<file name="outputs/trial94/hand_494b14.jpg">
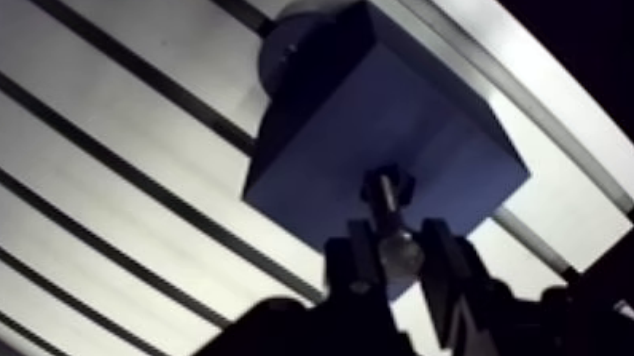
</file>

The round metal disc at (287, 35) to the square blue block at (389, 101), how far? 7.0 cm
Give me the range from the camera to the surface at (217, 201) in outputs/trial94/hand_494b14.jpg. 30.0 cm
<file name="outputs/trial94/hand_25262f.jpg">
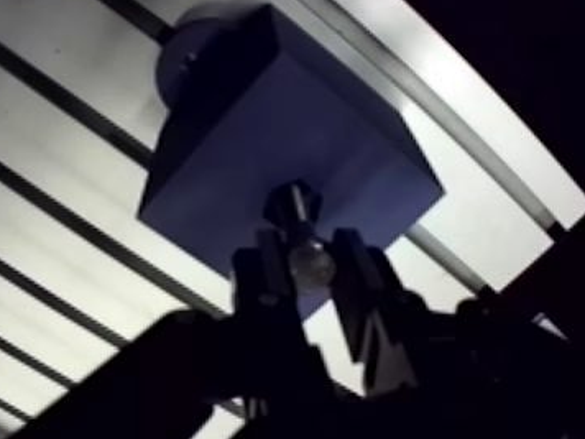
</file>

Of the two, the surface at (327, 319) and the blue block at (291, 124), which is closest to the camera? the blue block at (291, 124)
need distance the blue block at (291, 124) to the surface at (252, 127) 1.2 cm
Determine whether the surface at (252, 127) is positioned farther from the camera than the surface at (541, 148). no
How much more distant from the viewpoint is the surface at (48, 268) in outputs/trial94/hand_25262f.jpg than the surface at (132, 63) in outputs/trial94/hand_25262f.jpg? 5.1 cm
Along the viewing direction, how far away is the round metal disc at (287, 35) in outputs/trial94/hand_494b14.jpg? 24.7 cm
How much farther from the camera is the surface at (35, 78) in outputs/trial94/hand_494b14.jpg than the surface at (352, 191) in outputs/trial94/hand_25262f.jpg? 6.3 cm
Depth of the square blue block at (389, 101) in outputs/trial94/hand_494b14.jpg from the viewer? 19.8 cm
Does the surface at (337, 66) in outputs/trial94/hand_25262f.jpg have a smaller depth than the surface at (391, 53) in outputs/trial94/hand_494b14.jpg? no
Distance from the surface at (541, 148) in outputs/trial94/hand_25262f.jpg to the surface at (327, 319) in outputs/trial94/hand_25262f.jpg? 13.9 cm
